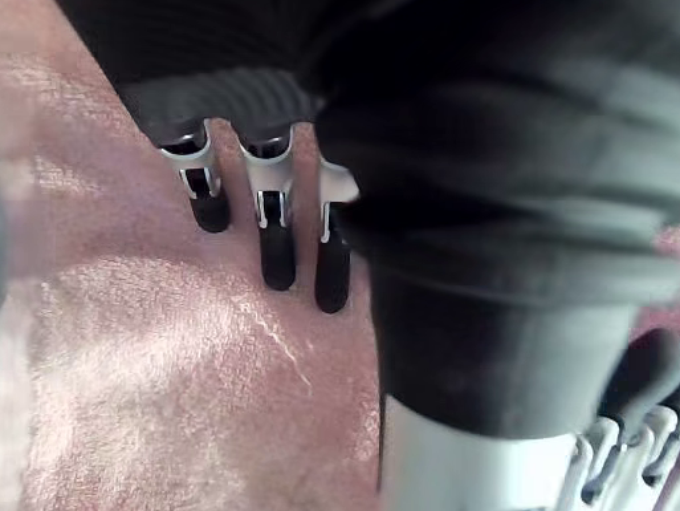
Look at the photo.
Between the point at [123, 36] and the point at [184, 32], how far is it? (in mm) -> Around 12 mm.
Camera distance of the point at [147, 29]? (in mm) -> Around 70 mm.
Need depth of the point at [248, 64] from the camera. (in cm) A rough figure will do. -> Around 8 cm.
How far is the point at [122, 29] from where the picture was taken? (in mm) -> Around 70 mm.
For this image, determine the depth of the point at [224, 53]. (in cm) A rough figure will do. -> Around 7 cm.
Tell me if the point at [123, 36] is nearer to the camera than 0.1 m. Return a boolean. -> True
